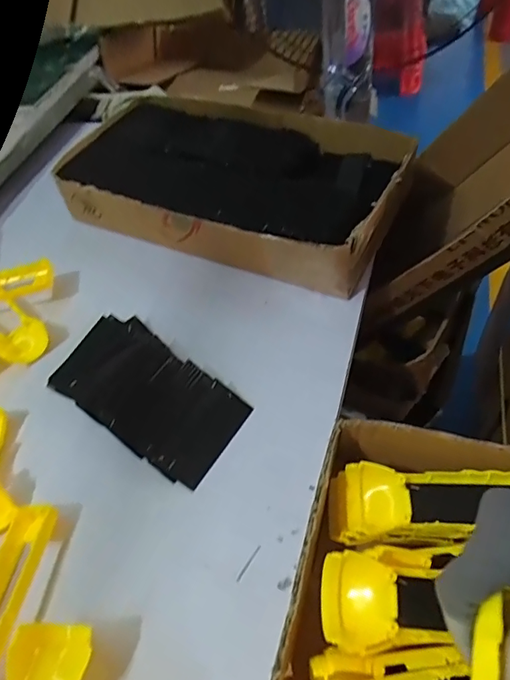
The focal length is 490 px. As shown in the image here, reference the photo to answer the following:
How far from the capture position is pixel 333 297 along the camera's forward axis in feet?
1.705

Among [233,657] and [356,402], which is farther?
[356,402]

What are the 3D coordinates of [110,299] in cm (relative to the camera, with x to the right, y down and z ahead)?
(-17.4, -4.9, 58.6)

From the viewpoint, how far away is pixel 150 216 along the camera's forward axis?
0.563 metres

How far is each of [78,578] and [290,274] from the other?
34.0 centimetres

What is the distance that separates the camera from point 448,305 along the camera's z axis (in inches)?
29.72

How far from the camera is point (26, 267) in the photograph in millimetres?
576

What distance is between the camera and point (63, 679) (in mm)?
317

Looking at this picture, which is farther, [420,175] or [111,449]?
[420,175]

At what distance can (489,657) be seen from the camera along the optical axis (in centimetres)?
21.6

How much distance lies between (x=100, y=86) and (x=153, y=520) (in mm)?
788

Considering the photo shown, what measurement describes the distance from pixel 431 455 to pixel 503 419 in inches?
18.38

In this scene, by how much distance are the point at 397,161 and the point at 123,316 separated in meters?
0.387

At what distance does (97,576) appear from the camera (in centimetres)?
37.2

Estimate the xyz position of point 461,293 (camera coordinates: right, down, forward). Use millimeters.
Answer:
(310, -69, 728)

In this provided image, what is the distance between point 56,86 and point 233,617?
857mm

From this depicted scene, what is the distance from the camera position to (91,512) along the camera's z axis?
16.00 inches

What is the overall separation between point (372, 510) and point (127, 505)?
0.652 ft

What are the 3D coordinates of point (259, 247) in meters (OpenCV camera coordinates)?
(0.005, -0.097, 0.508)

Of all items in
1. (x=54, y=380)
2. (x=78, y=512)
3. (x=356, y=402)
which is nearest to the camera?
(x=78, y=512)

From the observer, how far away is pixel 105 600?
362 millimetres

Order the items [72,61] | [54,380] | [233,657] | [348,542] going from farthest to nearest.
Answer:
[72,61] → [54,380] → [348,542] → [233,657]

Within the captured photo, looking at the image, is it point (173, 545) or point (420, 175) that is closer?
point (173, 545)
